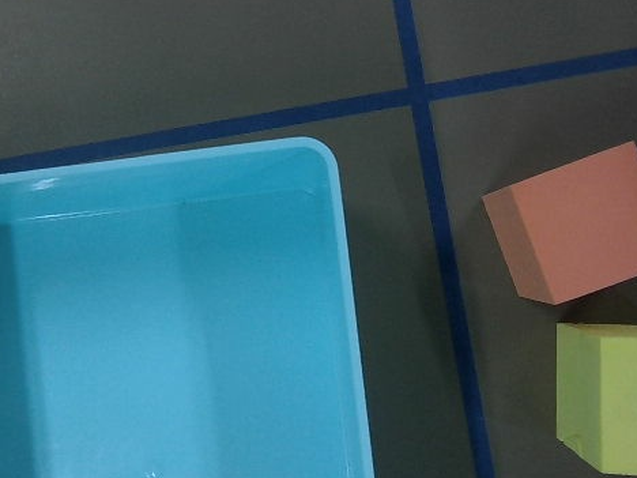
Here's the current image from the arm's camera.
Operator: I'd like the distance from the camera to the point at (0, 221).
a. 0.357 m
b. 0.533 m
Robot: a
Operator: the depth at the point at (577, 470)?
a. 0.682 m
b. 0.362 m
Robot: b
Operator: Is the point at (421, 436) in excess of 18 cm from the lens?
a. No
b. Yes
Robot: b
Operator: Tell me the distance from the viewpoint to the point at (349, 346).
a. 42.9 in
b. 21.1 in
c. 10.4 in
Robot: c
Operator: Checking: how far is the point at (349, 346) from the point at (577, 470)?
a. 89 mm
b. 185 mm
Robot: b
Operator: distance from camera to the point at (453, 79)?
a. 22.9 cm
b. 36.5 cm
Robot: b
